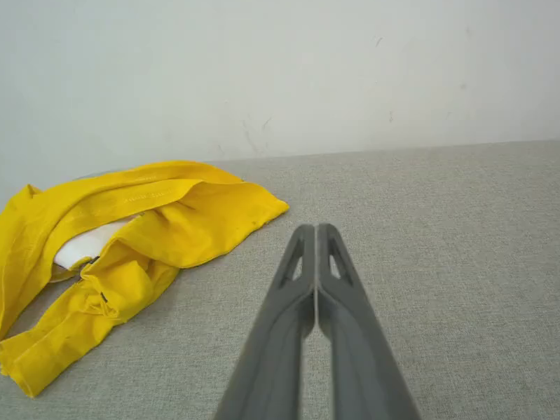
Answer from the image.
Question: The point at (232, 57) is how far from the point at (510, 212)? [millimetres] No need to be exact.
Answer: Roughly 461 mm.

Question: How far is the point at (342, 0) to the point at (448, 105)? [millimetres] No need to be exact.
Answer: Roughly 258 mm.

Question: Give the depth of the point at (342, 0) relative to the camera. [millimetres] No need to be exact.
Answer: Roughly 493 mm.

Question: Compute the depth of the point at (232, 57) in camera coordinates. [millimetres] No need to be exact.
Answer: Roughly 559 mm.

